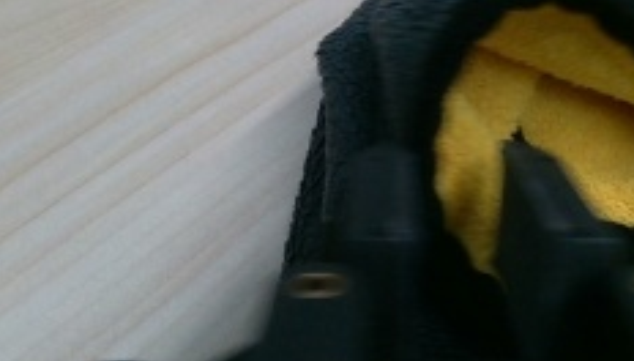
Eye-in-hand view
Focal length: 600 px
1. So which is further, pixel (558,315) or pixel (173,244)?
Pixel (173,244).
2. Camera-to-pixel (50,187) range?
6.5in.
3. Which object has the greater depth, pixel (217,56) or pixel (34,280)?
Pixel (217,56).
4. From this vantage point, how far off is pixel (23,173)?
6.6in.
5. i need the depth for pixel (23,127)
6.9in.
